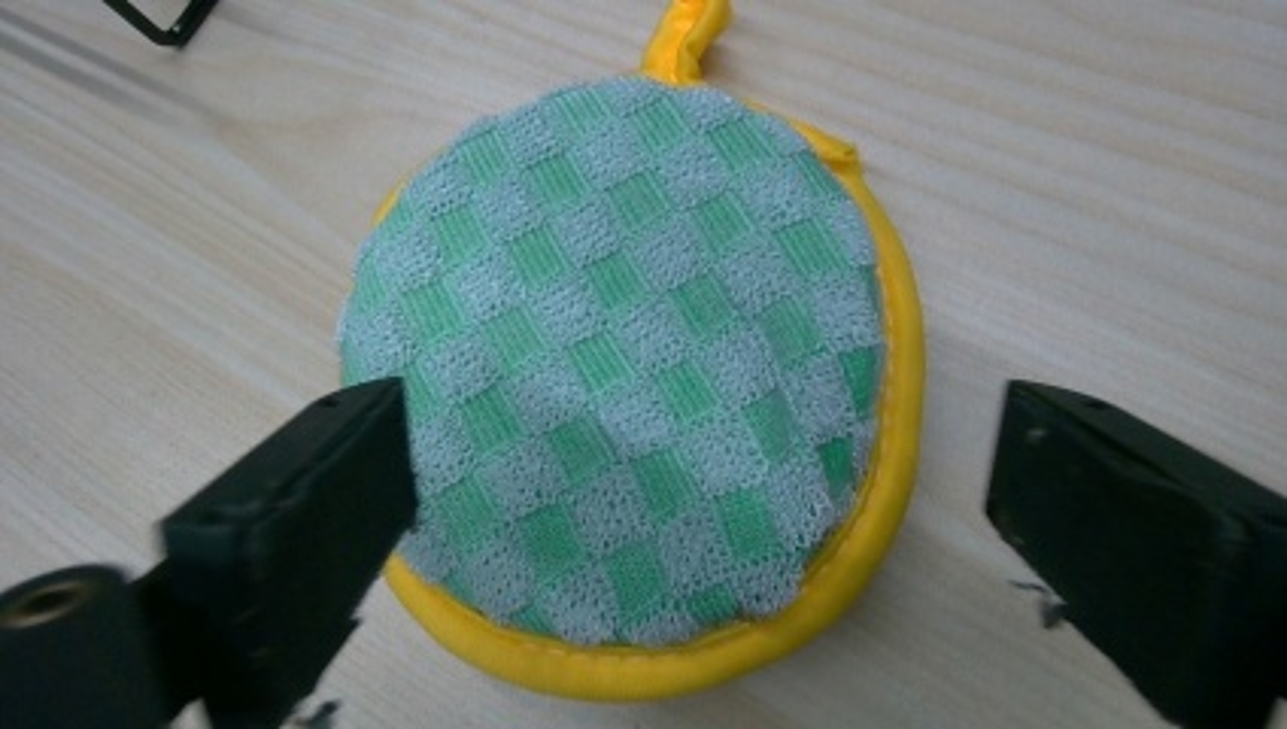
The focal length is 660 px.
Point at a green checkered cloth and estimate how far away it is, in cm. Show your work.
Position in the image: (614, 305)
Edges: (540, 100), (709, 630)
Size in the image = √((709 − 540)² + (630 − 100)²) = 556 px
True size ≈ 10.2 cm
Distance from the camera = focal length × true size / size in the image = 660 × 10.2 / 556 = 12.1 cm
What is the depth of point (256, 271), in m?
0.164
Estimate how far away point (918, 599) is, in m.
0.128
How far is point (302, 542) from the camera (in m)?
0.065
